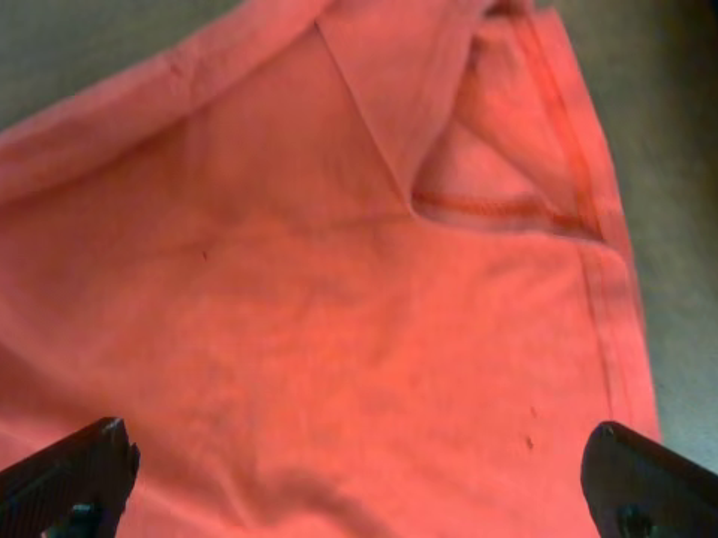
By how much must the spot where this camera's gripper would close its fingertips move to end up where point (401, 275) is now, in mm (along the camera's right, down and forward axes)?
(18, -32, 101)

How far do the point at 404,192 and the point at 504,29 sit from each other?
0.071 meters

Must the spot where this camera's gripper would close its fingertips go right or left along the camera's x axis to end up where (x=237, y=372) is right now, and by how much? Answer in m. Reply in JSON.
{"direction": "left", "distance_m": 0.054}

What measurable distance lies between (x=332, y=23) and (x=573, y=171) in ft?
0.374

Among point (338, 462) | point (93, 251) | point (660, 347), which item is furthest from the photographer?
point (93, 251)

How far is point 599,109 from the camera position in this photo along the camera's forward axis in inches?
6.90

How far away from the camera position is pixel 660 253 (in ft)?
0.557

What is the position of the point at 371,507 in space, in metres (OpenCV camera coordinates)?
(0.005, 0.099, 0.201)

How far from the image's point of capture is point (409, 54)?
0.626ft

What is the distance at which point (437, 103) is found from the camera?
18.7 centimetres

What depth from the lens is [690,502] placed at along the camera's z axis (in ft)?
0.219

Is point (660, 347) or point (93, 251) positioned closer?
point (660, 347)

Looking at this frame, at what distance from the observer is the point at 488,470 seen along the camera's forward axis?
0.608 feet

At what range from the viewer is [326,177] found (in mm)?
205

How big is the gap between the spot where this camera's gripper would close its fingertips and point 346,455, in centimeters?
11.7

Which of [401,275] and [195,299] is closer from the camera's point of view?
[401,275]

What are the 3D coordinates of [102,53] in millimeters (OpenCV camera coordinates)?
(-128, -108, 240)

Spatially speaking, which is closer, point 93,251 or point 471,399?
point 471,399

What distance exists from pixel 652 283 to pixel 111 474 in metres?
0.173

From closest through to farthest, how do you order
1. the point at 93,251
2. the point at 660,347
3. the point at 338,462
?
the point at 660,347
the point at 338,462
the point at 93,251

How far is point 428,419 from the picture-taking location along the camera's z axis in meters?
0.192

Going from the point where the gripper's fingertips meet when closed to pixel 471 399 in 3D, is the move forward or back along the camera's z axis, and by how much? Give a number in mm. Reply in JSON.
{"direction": "forward", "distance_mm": 93}

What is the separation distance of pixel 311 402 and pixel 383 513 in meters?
0.054

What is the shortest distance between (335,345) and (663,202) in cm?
13.4

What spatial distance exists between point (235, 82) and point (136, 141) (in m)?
0.057

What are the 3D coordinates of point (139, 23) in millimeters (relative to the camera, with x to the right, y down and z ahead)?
(-106, -120, 233)

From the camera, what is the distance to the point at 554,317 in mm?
178
